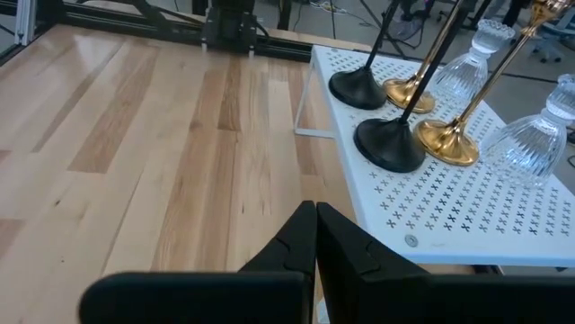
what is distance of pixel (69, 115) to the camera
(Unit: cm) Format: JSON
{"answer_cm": 42.8}
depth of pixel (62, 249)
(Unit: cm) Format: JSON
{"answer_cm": 30.1}
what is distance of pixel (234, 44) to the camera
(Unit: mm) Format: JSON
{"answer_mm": 653}
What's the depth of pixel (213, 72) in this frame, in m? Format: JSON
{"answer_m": 0.590}
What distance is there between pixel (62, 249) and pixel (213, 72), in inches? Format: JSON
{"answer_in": 16.0}
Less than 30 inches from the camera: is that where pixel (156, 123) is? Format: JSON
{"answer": true}
